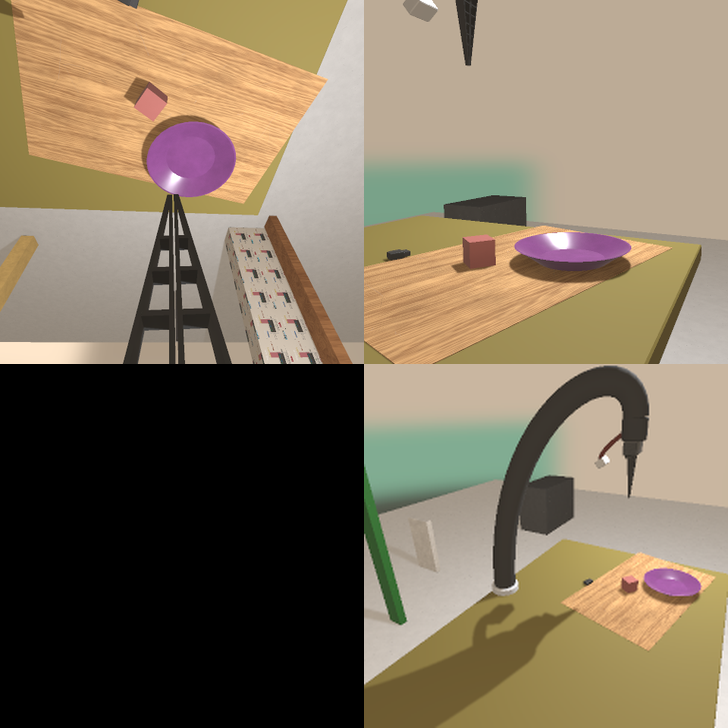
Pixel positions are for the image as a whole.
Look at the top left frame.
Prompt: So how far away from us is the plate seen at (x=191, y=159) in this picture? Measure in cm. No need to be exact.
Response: 46 cm, roughly.

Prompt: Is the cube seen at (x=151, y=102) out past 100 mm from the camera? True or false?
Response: True

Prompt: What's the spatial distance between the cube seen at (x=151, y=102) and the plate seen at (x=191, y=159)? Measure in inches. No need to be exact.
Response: That's roughly 6 in.

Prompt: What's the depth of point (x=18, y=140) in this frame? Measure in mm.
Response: About 423 mm from the camera.

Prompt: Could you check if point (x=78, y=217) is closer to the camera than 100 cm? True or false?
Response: False

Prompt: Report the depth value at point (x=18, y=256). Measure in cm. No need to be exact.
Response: Point (x=18, y=256) sits about 182 cm away.

